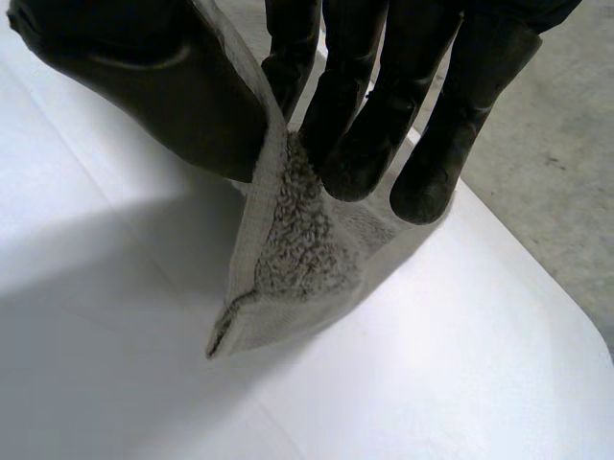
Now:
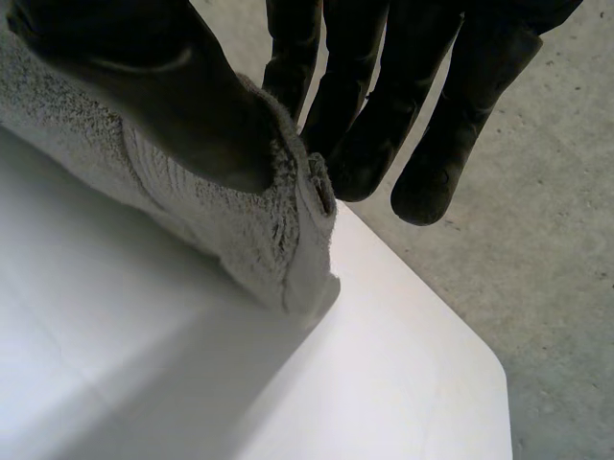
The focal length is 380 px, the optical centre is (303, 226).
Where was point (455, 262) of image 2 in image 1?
[552, 208]
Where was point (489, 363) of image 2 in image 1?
[588, 329]
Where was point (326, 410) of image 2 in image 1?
[449, 348]
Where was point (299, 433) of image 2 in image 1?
[425, 372]
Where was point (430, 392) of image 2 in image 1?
[546, 348]
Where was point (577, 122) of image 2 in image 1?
out of view
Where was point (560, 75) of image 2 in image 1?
out of view
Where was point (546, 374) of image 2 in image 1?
out of view
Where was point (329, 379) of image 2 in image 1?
[445, 311]
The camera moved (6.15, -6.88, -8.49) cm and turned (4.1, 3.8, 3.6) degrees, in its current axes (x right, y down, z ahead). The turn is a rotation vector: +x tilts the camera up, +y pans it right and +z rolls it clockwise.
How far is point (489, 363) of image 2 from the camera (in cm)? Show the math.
Same point in image 1: (588, 329)
Lens distortion: small
Corrected for the turn = (588, 329) rotated by (-4.1, -3.8, -3.6) degrees = (562, 336)
Shift in x = 562 - 489 = 73 px
Pixels from centre = 562 - 303 = 259 px
Depth = (focal length · move right - pixels from centre · move ahead) / shift = (380 · 6.15 - 259 · (-8.49)) / 73 = (2337 - (-2198.91)) / 73 = 4535.91 / 73 = 62.1 cm
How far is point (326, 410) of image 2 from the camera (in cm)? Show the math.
Same point in image 1: (449, 348)
Lens distortion: small
Corrected for the turn = (449, 348) rotated by (-4.1, -3.8, -3.6) degrees = (432, 367)
Shift in x = 432 - 326 = 106 px
Pixels from centre = 432 - 303 = 129 px
Depth = (focal length · move right - pixels from centre · move ahead) / shift = (380 · 6.15 - 129 · (-8.49)) / 106 = (2337 - (-1095.21)) / 106 = 3432.21 / 106 = 32.4 cm
